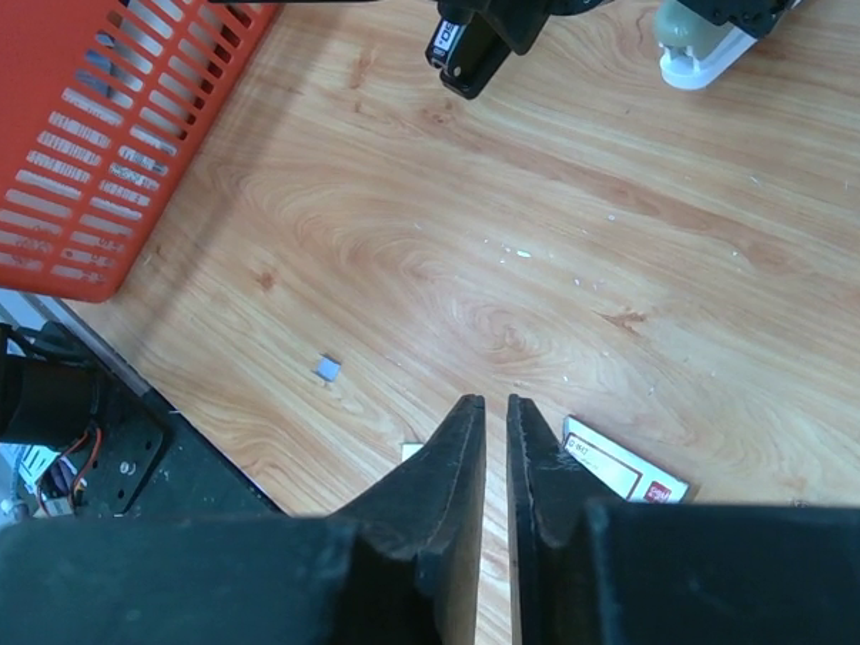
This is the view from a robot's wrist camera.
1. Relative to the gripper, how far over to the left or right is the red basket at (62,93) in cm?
left: 28.2
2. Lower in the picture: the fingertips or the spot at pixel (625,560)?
the spot at pixel (625,560)
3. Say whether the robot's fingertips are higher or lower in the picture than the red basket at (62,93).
lower
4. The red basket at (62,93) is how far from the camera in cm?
40.1
